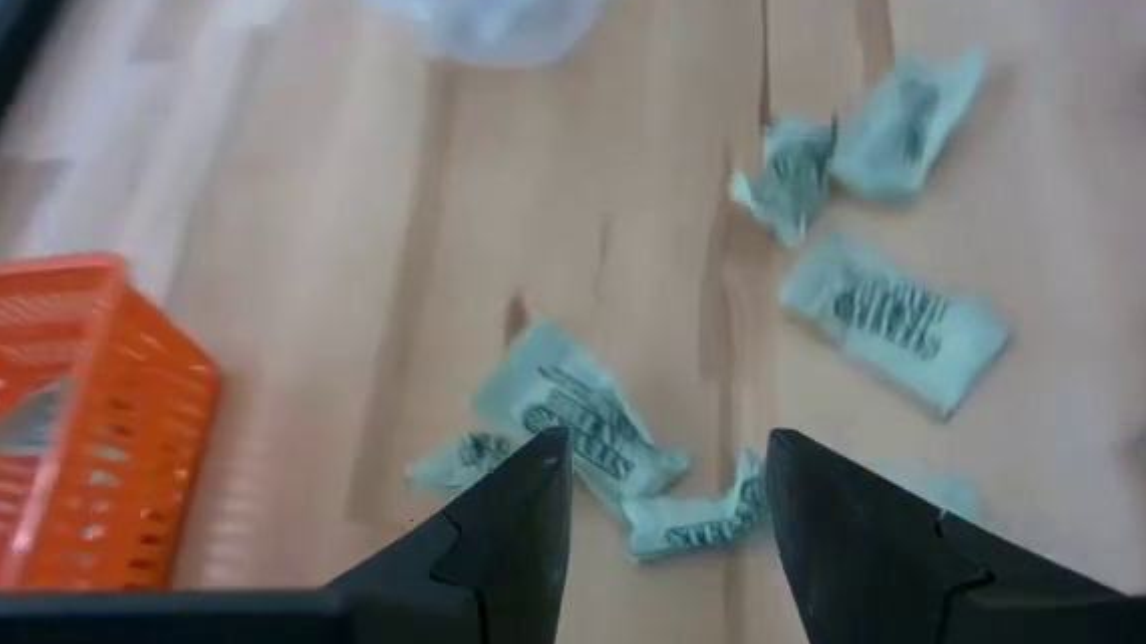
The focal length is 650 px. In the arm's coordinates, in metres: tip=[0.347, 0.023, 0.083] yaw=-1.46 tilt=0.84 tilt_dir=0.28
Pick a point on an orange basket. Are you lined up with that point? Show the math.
Orange basket: at (65, 428)
Where the gripper would land, going straight down: (702, 537)
Gap right in the picture ≈ -0.158 m
Gap up in the picture ≈ 0.024 m
Picture right, in the arm's axes = (cos(yaw), sin(yaw)) = (cos(-1.46), sin(-1.46)) = (0.111, -0.994)
Picture up, in the arm's axes = (-sin(yaw), cos(yaw)) = (0.994, 0.111)
Move = gap right × picture right + gap up × picture up = -0.158 × (0.111, -0.994) + 0.024 × (0.994, 0.111) = (0.006, 0.160) m
New position = tip + move = (0.347, 0.023) + (0.006, 0.160) = (0.353, 0.183) m
Length of the move = √(0.006² + 0.160²) = 0.160 m
Lined up (within 0.02 m)? 0.160 ≥ 0.02, so no
